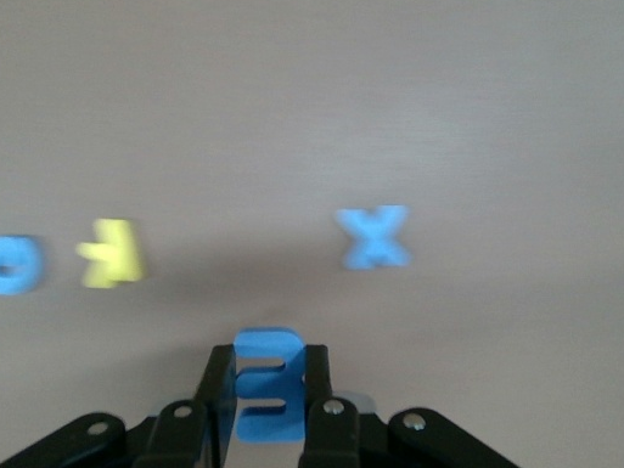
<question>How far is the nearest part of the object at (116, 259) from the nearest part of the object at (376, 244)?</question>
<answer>~10.1 cm</answer>
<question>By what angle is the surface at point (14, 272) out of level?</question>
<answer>~2 degrees</answer>
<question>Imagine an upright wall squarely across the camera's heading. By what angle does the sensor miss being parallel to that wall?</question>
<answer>~87 degrees</answer>
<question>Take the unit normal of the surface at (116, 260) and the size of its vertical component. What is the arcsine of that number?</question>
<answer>~90 degrees</answer>
